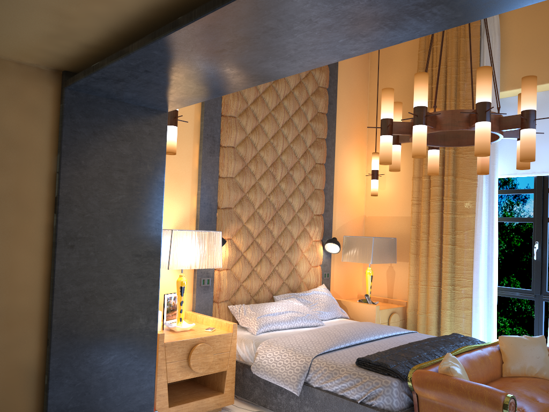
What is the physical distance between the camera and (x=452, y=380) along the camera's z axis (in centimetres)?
281

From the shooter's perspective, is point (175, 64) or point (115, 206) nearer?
point (175, 64)

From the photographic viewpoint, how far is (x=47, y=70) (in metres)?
2.33

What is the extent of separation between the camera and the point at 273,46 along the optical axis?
5.62 ft

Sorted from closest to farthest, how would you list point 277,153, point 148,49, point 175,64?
point 148,49
point 175,64
point 277,153

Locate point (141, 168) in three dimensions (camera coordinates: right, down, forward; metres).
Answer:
(-0.73, -0.26, 2.63)

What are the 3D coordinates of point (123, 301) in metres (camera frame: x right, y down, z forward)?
(-0.81, 0.46, 2.56)

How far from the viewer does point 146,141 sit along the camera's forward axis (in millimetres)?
2649

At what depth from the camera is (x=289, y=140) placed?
509 centimetres

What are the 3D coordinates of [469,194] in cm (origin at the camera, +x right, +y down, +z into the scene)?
(206, -23, 501)

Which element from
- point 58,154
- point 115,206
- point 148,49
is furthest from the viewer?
point 115,206

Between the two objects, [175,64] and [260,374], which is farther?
[260,374]

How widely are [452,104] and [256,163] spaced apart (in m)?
2.26

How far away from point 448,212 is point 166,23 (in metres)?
4.10

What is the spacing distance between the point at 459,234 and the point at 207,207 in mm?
2700

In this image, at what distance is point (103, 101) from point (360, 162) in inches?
162

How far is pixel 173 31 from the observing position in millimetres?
1619

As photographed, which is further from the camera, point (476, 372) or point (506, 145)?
point (506, 145)

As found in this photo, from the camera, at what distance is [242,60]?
187 centimetres

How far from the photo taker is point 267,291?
15.9ft

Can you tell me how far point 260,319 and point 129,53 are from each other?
2.92m

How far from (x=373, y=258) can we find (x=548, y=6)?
3056 millimetres

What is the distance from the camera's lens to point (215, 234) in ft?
12.5
